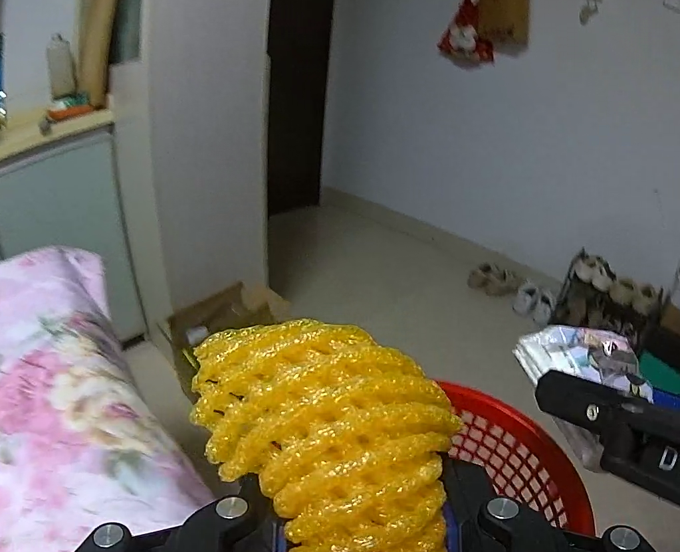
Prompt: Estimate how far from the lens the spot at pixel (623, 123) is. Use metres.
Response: 1.24

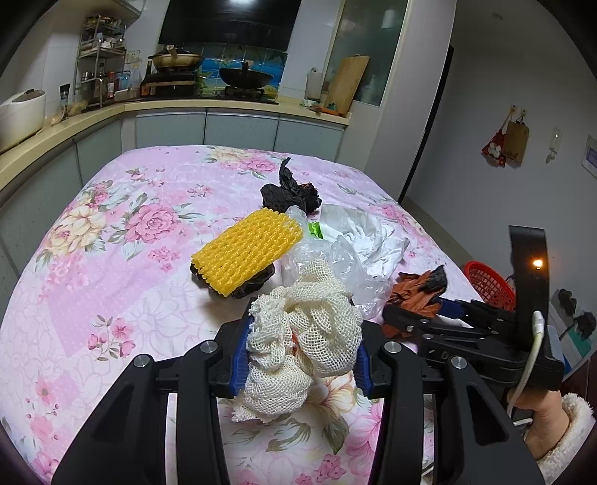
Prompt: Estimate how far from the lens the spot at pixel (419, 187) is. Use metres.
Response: 2.24

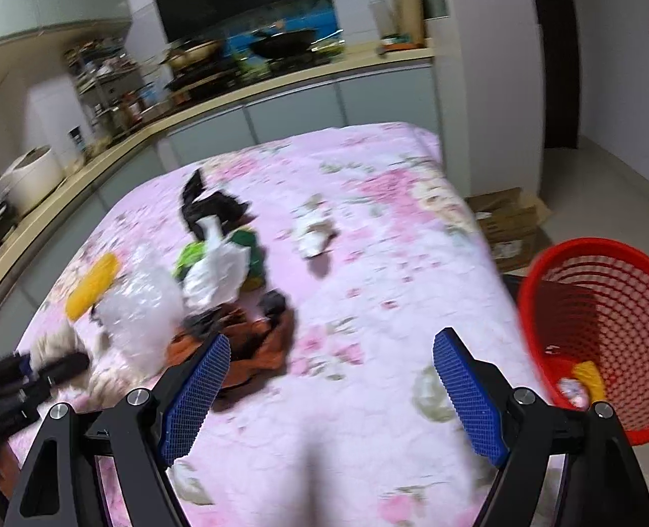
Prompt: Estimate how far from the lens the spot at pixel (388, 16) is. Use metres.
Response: 1.12

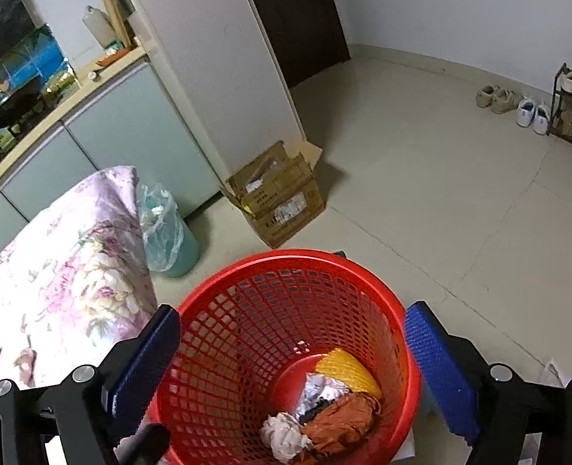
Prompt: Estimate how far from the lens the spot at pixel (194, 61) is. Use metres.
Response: 0.81

